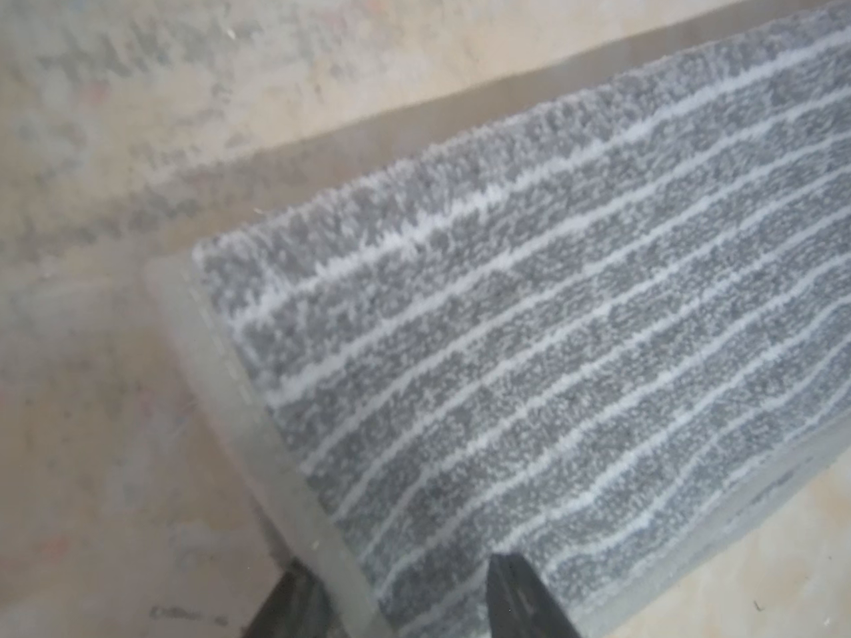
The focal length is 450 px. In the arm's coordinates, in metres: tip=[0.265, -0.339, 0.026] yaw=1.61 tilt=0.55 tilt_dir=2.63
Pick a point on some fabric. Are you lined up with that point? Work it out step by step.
Fabric: at (565, 337)
Where the gripper would land: (382, 540)
Offset right in the picture ~ 0.044 m
Offset up in the picture ~ 0.041 m
Picture right, in the arm's axes = (cos(yaw), sin(yaw)) = (cos(1.61), sin(1.61)) = (-0.039, 0.999)
Picture up, in the arm's axes = (-sin(yaw), cos(yaw)) = (-0.999, -0.039)
Move = offset right * picture right + offset up * picture up = 0.044 * (-0.039, 0.999) + 0.041 * (-0.999, -0.039) = (-0.043, 0.042) m
New position = tip + move = (0.265, -0.339) + (-0.043, 0.042) = (0.222, -0.297) m
Length of the move = sqrt((-0.043)**2 + 0.042**2) = 0.060 m
Lined up (within 0.02 m)? 0.060 >= 0.02, so no
